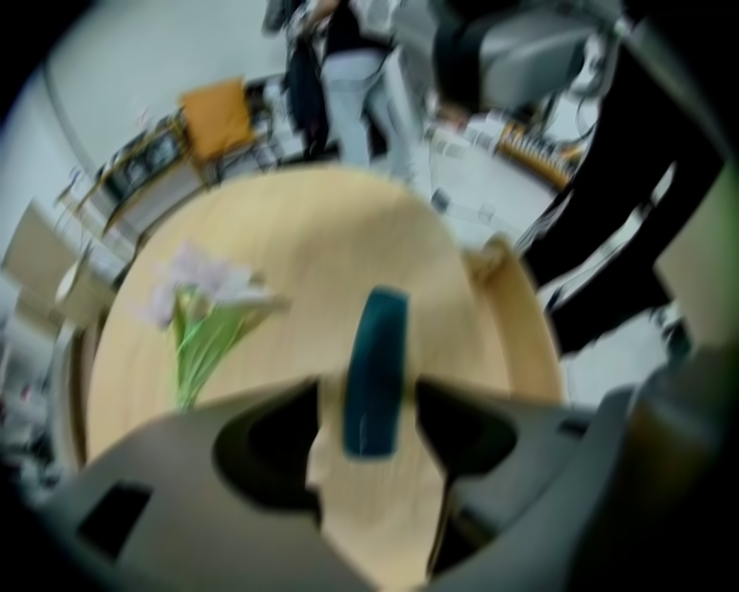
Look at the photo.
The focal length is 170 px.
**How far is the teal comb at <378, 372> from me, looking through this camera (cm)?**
10.9 cm.

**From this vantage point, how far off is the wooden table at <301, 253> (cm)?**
16.1 cm.

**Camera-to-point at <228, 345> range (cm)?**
11.3 cm.

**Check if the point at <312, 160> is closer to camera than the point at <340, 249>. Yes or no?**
No.

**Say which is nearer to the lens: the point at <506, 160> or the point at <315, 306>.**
The point at <315, 306>.

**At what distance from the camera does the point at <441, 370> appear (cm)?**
11.4 cm.

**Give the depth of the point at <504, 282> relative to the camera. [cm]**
25.7 cm.

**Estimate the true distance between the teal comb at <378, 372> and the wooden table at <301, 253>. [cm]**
12.6 cm.

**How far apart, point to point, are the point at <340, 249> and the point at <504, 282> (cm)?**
27.5 cm.

